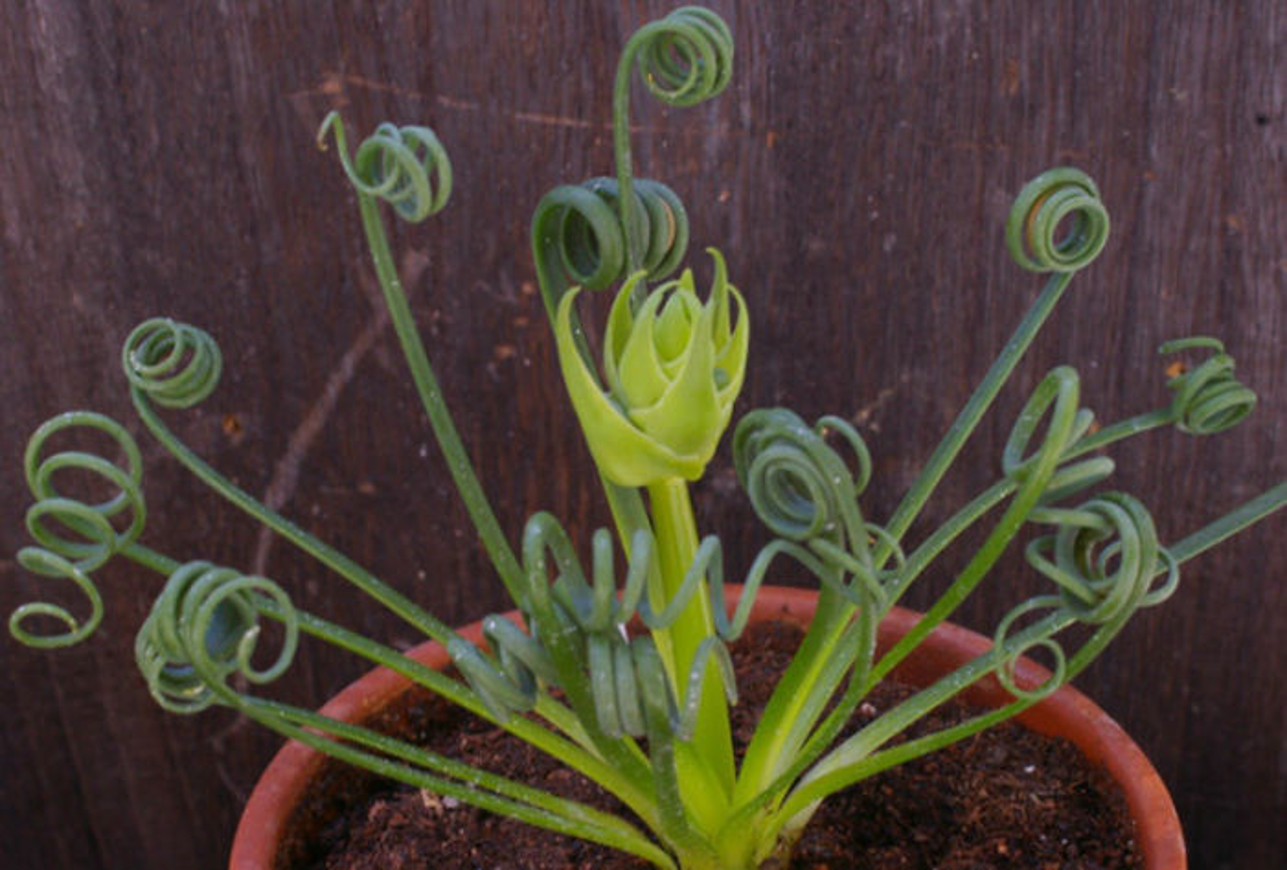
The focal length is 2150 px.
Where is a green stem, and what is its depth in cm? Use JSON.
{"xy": [438, 401], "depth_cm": 35.7}
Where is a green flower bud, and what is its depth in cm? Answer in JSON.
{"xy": [659, 377], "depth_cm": 33.0}
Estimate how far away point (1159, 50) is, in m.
0.427
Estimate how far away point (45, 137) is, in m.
0.454
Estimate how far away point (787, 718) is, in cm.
36.8
